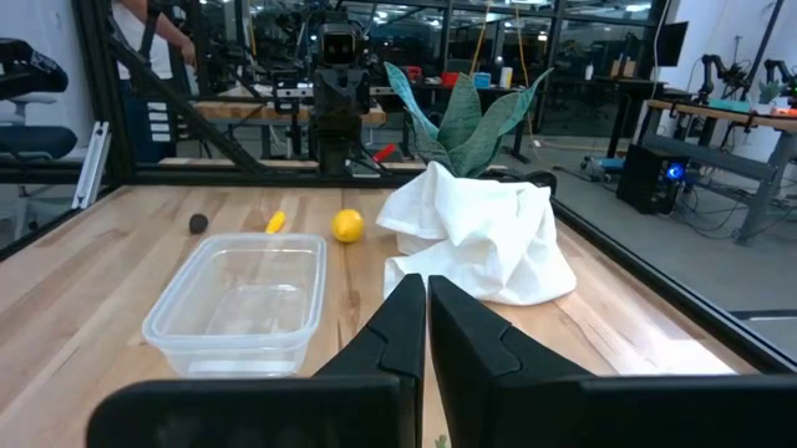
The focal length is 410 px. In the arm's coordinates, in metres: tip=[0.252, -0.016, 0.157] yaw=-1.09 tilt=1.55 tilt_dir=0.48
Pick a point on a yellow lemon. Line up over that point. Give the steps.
Yellow lemon: pixel (346, 222)
Going straight down, the gripper lands: below the picture
Gap right in the picture ≈ -0.067 m
Gap up in the picture ≈ 0.382 m
Picture right, in the arm's axes = (cos(yaw), sin(yaw)) = (cos(-1.09), sin(-1.09)) = (0.462, -0.887)
Picture up, in the arm's axes = (-sin(yaw), cos(yaw)) = (0.887, 0.462)
Move = gap right · picture right + gap up · picture up = -0.067 · (0.462, -0.887) + 0.382 · (0.887, 0.462) = (0.308, 0.236) m
Goal = tip + move = (0.252, -0.016) + (0.308, 0.236) = (0.560, 0.220) m
Distance to move = √(0.308² + 0.236²) = 0.388 m
Lined up before moving (within 0.02 m)? 0.388 ≥ 0.02, so no
